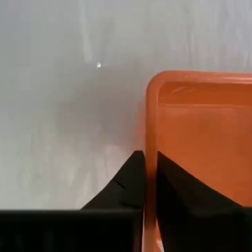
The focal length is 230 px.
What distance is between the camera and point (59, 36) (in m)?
0.157

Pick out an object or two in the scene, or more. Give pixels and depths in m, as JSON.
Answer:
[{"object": "orange basket", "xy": [243, 140], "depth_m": 0.164}]

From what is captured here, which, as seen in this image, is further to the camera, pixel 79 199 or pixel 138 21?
pixel 79 199

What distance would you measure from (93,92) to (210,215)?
128 millimetres

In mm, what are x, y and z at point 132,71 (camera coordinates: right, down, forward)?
(5, -38, 162)

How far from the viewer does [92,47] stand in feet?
0.519

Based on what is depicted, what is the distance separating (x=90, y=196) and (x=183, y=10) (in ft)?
0.495

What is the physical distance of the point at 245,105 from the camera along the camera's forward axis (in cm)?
15.9

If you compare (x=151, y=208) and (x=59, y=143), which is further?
(x=59, y=143)

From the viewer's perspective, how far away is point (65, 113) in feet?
0.543

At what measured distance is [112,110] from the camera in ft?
0.544

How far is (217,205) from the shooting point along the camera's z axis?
61 millimetres

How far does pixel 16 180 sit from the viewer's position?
6.85 inches

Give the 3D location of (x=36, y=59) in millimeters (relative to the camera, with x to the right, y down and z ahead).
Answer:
(-62, -46, 159)

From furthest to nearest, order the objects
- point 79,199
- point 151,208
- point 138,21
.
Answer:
point 79,199 > point 138,21 > point 151,208

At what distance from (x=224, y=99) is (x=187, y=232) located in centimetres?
11.2

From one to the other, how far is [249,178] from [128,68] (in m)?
0.120

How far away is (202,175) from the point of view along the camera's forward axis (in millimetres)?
165
